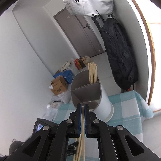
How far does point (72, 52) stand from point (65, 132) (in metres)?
2.57

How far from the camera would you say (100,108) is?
19.9 centimetres

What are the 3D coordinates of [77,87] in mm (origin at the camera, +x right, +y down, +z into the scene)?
(-12, 25, 260)

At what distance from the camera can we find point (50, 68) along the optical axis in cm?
147.1

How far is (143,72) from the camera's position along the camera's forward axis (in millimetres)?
264

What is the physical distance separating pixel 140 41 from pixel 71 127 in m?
0.31

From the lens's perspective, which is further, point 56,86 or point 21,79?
point 56,86

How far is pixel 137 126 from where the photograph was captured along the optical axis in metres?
0.16

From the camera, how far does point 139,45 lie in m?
0.22

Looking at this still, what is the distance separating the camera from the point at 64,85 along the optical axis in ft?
4.09

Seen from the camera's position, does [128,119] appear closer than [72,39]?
Yes

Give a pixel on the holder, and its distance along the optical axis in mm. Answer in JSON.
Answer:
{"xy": [103, 99], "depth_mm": 202}

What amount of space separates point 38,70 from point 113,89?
121.7cm

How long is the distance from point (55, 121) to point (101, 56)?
2141 mm

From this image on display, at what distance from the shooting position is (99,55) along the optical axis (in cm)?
221.2

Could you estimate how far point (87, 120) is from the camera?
7.8 cm

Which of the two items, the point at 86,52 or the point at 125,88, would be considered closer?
the point at 125,88

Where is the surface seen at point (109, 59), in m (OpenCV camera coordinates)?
(0.157, -0.120, 0.394)
